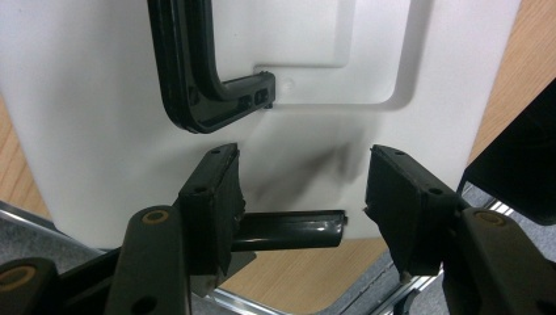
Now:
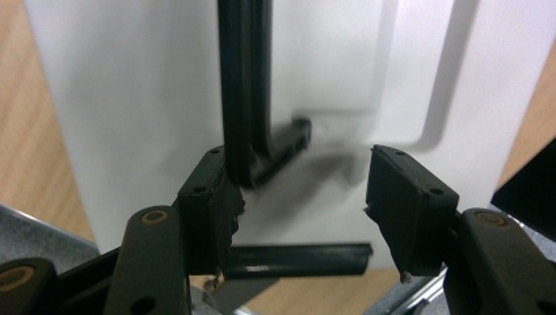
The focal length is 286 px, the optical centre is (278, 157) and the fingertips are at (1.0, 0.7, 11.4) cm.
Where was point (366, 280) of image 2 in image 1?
[347, 249]
